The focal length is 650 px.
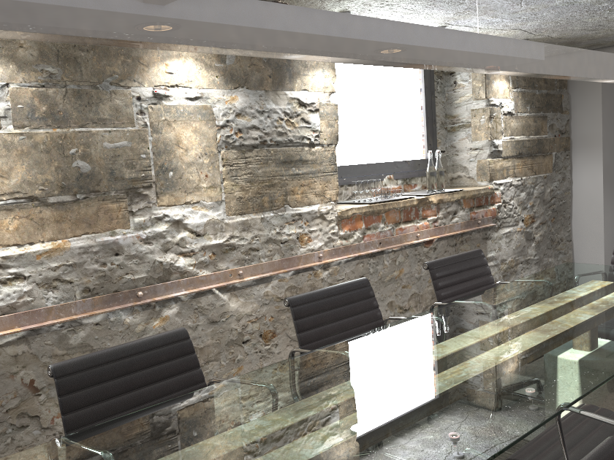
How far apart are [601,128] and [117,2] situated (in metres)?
5.24

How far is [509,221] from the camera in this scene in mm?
5089

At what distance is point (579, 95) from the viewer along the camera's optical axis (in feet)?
18.6

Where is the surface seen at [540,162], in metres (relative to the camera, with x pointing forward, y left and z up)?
(5.41, -1.97, 0.57)

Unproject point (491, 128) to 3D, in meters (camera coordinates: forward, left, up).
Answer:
(4.88, -1.40, 0.77)

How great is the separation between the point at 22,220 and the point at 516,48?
1984 mm

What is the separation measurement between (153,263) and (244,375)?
1.10m

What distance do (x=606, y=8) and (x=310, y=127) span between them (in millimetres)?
1938

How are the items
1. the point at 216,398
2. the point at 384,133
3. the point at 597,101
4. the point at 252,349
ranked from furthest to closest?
the point at 597,101 > the point at 384,133 > the point at 252,349 > the point at 216,398

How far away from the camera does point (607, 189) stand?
5.67 m

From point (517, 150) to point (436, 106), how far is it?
29.9 inches

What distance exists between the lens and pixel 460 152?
505cm

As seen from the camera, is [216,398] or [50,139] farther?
[50,139]

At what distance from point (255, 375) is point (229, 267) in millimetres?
1303

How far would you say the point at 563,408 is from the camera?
1626 mm

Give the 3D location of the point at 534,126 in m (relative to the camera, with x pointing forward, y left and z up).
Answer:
(5.32, -1.89, 0.86)

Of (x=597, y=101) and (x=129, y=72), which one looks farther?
(x=597, y=101)

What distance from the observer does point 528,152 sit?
17.3 ft

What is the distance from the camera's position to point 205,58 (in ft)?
10.4

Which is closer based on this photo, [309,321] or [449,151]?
[309,321]

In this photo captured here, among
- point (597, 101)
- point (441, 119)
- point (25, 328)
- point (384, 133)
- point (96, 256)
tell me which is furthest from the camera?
point (597, 101)

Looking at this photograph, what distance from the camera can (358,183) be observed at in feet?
13.3

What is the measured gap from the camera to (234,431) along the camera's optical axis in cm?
164
